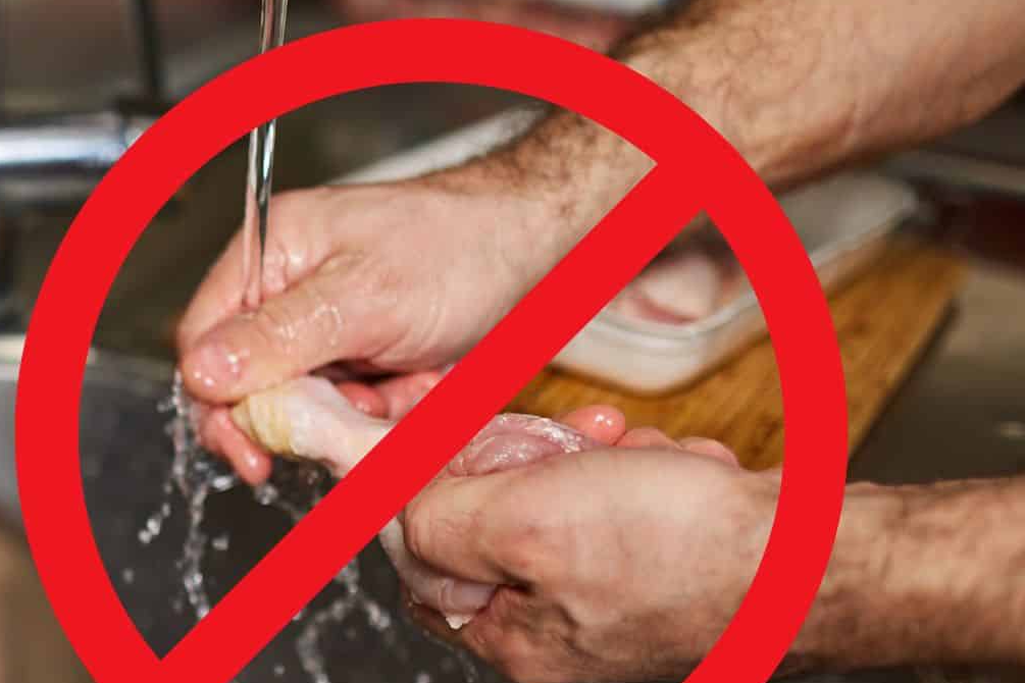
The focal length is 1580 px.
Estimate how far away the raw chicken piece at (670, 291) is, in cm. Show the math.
Opposite edges: (620, 294), (724, 294)
Actual size ≈ 5.2 cm
Size in the image = 724 - 620 = 104 px
Depth = focal length × actual size / size in the image = 1580 × 5.2 / 104 = 79.0 cm
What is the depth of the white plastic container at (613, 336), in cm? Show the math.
Opposite edges: (342, 178), (851, 276)
Actual size ≈ 28.0 cm
Size in the image = √((851 - 342)² + (276 - 178)²) = 518 px
Depth = focal length × actual size / size in the image = 1580 × 28.0 / 518 = 85.4 cm
